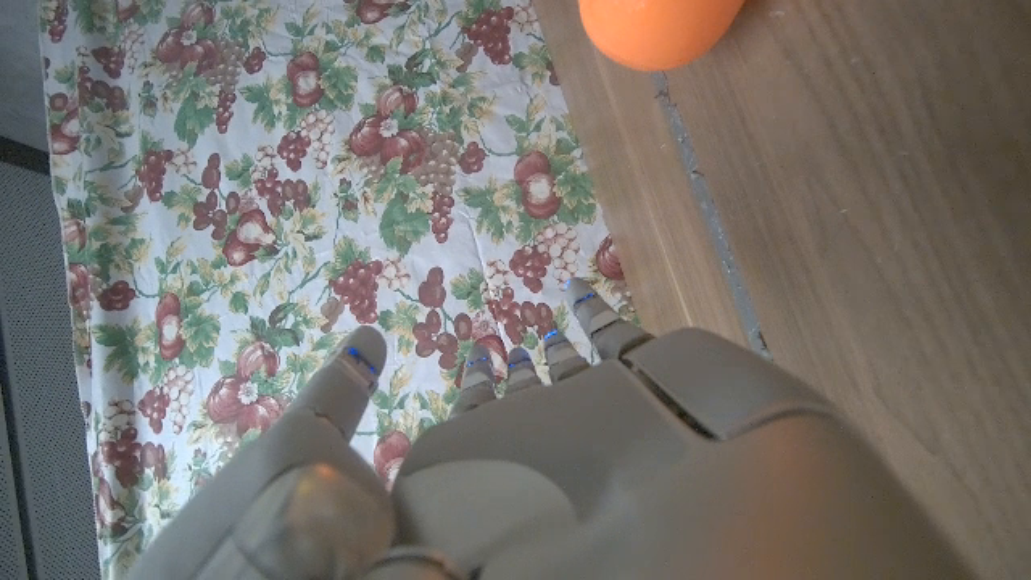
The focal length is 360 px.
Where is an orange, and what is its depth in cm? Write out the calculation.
Position in the image: (653, 34)
Endpoints: (590, 35), (720, 35)
Apparent size = 720 - 590 = 130 px
Physical size ≈ 5.5 cm
Distance from the camera = focal length × physical size / apparent size = 360 × 5.5 / 130 = 15.2 cm
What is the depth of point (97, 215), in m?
0.586
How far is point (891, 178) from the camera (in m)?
0.127
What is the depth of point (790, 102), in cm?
15.8
